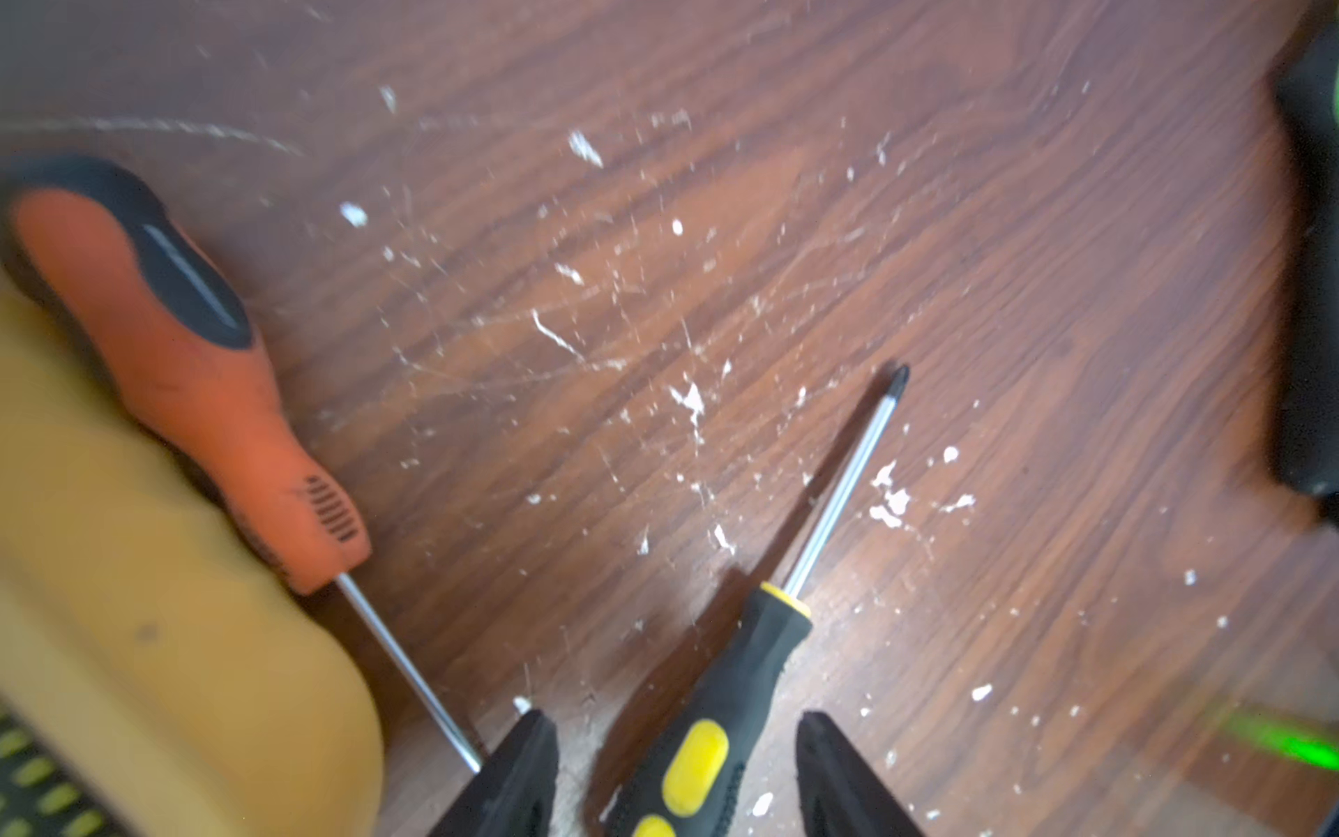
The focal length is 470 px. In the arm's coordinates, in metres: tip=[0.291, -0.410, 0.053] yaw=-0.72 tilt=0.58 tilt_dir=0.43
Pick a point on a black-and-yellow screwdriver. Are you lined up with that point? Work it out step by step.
Black-and-yellow screwdriver: pixel (681, 794)
Where the gripper would land: (640, 662)
Gap right in the picture ≈ 0.005 m
Gap up in the picture ≈ -0.021 m
Picture right, in the arm's axes = (cos(yaw), sin(yaw)) = (cos(-0.72), sin(-0.72)) = (0.752, -0.659)
Picture up, in the arm's axes = (-sin(yaw), cos(yaw)) = (0.659, 0.752)
Move = gap right × picture right + gap up × picture up = 0.005 × (0.752, -0.659) + (-0.021) × (0.659, 0.752) = (-0.010, -0.019) m
Target = tip + move = (0.291, -0.410) + (-0.010, -0.019) = (0.281, -0.429) m
Distance to move = √((-0.010)² + (-0.019)²) = 0.021 m
Lined up (within 0.02 m)? 0.021 ≥ 0.02, so no
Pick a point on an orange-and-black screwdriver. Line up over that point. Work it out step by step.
Orange-and-black screwdriver: pixel (127, 309)
Where the gripper would land: (640, 662)
Gap right in the picture ≈ -0.094 m
Gap up in the picture ≈ 0.072 m
Picture right, in the arm's axes = (cos(yaw), sin(yaw)) = (cos(-0.72), sin(-0.72)) = (0.752, -0.659)
Picture up, in the arm's axes = (-sin(yaw), cos(yaw)) = (0.659, 0.752)
Move = gap right × picture right + gap up × picture up = -0.094 × (0.752, -0.659) + 0.072 × (0.659, 0.752) = (-0.023, 0.116) m
Target = tip + move = (0.291, -0.410) + (-0.023, 0.116) = (0.268, -0.294) m
Distance to move = √((-0.023)² + 0.116²) = 0.118 m
Already lined up (within 0.02 m)? 0.118 ≥ 0.02, so no
